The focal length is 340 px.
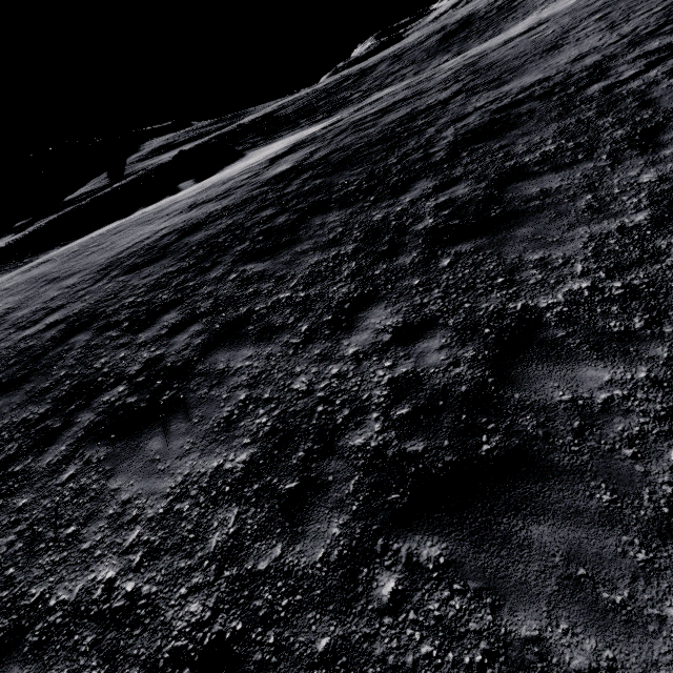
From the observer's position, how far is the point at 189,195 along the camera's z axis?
49.5 ft

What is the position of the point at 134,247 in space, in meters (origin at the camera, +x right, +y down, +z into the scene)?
(-6.40, -2.81, 10.63)

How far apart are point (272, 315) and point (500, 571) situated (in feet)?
13.9

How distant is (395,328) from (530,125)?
6.60 m

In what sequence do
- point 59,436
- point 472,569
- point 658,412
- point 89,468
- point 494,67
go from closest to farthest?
point 472,569, point 658,412, point 89,468, point 59,436, point 494,67

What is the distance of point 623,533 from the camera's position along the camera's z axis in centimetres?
232

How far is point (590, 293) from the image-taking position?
3.84 meters

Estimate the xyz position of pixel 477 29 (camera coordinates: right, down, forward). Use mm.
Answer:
(12202, -26446, 29031)

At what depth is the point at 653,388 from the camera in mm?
2930

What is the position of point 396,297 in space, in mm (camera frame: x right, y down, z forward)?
(868, -566, 4828)

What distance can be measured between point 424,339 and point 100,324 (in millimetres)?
6766

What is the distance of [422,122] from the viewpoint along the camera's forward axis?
10406mm

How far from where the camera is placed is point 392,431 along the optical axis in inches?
132

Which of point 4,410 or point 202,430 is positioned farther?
point 4,410

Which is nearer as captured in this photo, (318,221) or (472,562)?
(472,562)

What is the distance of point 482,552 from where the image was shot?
2475 millimetres

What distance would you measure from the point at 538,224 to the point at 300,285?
12.5 feet

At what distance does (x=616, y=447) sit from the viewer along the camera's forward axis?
2697 millimetres

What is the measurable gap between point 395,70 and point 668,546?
38.6 metres

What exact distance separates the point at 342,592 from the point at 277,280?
4852 mm

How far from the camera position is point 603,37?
393 inches

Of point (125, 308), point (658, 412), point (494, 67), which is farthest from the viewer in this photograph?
point (494, 67)

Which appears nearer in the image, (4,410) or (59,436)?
(59,436)
